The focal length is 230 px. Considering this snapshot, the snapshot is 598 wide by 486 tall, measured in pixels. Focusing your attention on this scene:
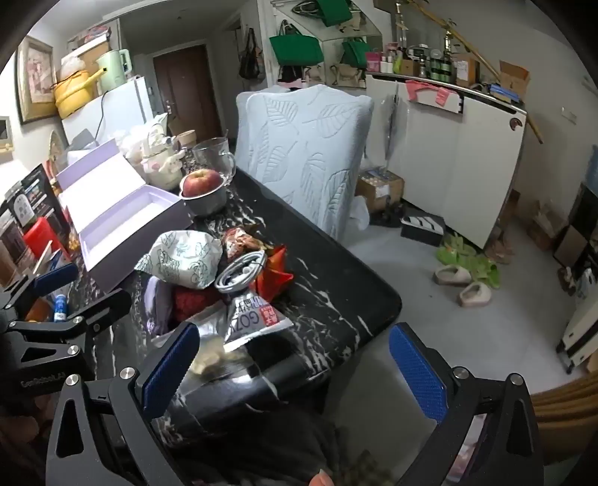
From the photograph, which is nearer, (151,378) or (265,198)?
(151,378)

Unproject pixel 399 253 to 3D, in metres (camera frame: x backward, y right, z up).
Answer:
(-1.308, 0.643, 0.013)

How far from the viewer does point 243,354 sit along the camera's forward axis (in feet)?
0.69

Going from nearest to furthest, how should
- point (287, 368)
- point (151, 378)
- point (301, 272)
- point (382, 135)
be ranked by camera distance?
point (151, 378), point (287, 368), point (301, 272), point (382, 135)

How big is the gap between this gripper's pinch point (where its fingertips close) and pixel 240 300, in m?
0.10

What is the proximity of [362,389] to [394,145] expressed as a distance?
5.029 ft

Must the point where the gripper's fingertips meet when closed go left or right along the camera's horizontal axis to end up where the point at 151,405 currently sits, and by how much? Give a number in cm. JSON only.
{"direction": "left", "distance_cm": 4.9}

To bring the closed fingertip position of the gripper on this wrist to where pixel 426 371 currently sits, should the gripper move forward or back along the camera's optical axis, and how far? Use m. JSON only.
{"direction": "back", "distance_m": 0.060}

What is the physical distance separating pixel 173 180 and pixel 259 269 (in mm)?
463

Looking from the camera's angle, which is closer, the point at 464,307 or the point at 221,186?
the point at 221,186

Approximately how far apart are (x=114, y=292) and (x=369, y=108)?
0.45m

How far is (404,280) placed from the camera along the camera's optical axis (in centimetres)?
115.6

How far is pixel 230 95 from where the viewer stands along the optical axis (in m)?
2.83

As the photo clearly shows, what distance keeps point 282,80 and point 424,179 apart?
1451 mm

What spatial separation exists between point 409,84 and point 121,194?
4.901 ft

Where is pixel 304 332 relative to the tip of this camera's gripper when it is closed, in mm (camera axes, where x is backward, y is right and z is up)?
(-108, 10, -46)

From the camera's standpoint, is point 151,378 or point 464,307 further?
point 464,307

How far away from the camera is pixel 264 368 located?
0.692ft

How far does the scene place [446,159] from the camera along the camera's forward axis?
1.10 m

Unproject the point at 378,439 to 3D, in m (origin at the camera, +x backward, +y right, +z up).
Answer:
(-0.602, 0.310, -0.673)

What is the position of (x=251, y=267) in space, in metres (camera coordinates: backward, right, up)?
(-0.236, -0.044, -0.013)

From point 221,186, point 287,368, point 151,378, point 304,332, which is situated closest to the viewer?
point 151,378

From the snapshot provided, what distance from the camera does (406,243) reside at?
135.5cm

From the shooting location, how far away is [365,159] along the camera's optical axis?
1.65 meters

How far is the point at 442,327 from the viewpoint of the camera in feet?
2.98

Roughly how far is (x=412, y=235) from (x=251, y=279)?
1372 millimetres

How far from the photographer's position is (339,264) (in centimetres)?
30.5
